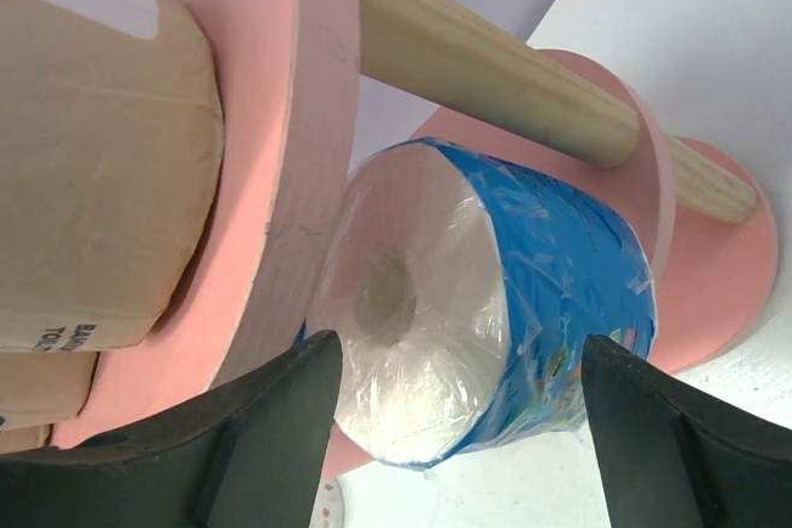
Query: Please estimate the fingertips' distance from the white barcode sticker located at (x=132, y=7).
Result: About 11.2 centimeters.
